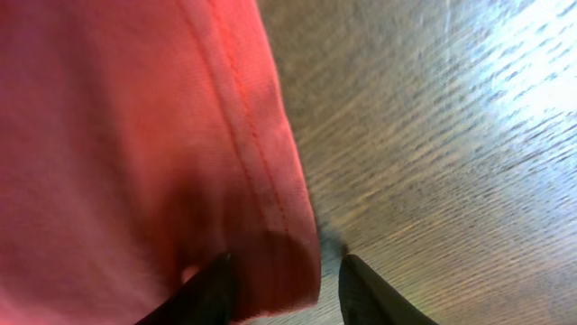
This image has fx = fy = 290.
The end effector reaches the fabric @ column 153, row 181 with its fingertips after moving 3.7 cm left, 3.2 cm up and 0.0 cm back.
